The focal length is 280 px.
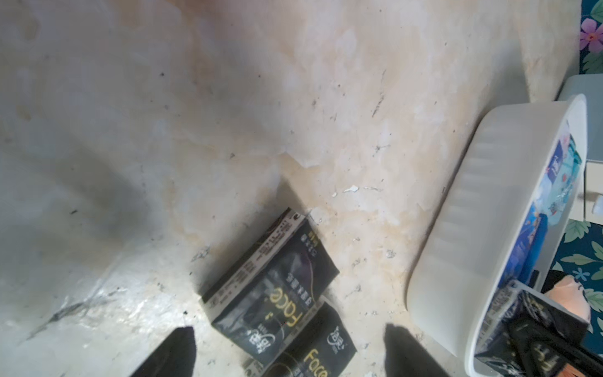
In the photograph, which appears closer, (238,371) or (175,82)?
(175,82)

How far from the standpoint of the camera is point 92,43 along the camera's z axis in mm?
91

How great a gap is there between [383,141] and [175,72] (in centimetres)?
13.9

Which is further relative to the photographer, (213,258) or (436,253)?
(436,253)

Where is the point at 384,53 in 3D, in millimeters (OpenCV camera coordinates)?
(53, -81, 177)

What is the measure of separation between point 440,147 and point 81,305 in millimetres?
260

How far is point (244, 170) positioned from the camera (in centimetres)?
13.6

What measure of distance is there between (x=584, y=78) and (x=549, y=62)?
8.6cm

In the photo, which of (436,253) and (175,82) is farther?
(436,253)

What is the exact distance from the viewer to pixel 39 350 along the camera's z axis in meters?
0.101

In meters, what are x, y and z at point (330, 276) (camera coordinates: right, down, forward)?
(0.016, 0.046, 0.157)

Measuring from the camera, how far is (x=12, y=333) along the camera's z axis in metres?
0.095

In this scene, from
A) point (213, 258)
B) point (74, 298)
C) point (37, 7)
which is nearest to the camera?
point (37, 7)

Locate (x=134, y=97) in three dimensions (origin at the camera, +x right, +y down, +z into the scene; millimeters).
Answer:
(-63, -32, 102)

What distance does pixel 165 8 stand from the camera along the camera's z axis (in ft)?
0.331

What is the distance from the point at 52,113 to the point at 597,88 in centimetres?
58.3

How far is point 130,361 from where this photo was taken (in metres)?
0.123

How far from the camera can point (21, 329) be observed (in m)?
0.097

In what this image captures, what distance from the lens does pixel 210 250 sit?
0.441 ft

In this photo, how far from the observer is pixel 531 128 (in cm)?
23.3

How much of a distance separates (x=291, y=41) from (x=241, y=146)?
55 mm

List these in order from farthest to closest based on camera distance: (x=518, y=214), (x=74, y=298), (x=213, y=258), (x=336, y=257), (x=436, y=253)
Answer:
(x=436, y=253), (x=518, y=214), (x=336, y=257), (x=213, y=258), (x=74, y=298)

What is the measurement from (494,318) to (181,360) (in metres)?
0.220
